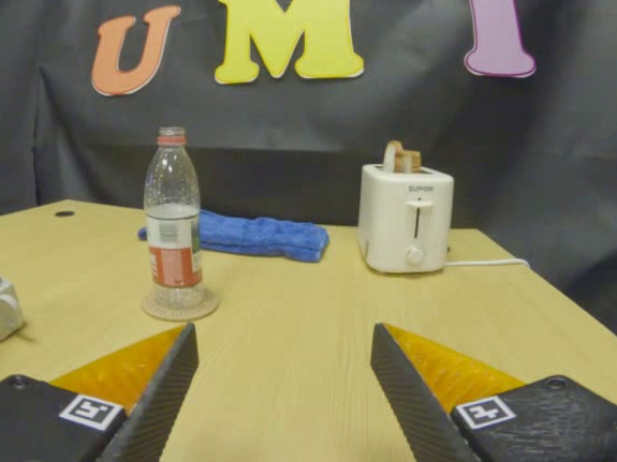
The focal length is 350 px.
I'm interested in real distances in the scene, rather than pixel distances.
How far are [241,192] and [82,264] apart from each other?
15.84 inches

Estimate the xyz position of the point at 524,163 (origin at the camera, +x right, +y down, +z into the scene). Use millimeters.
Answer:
(434, -133, 576)

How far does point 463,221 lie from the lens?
0.680 meters

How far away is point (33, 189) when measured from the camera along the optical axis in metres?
0.942

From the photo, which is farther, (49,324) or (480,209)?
(480,209)

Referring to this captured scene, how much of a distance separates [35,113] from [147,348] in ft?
4.304

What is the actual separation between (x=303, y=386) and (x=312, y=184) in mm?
527

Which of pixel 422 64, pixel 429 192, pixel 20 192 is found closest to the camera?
pixel 429 192

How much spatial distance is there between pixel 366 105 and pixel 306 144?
0.153 m

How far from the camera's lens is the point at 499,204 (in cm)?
62.7

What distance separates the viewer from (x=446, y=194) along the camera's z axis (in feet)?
1.472

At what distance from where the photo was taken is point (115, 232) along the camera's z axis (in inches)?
25.39

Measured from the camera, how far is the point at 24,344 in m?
0.240

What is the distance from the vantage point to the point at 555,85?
0.494m

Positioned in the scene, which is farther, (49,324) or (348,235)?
(348,235)

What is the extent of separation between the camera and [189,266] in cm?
36.4

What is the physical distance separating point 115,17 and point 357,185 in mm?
969

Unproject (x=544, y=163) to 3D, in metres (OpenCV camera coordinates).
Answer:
(0.476, -0.130, 0.558)

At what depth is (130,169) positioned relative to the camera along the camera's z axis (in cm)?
82.9

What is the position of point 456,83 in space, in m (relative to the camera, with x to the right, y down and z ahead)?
(0.295, -0.312, 0.564)

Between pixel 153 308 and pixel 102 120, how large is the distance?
76.2 centimetres

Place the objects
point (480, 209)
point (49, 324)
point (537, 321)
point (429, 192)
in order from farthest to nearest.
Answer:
point (480, 209)
point (429, 192)
point (537, 321)
point (49, 324)

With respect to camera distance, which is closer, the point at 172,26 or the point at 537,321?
the point at 537,321
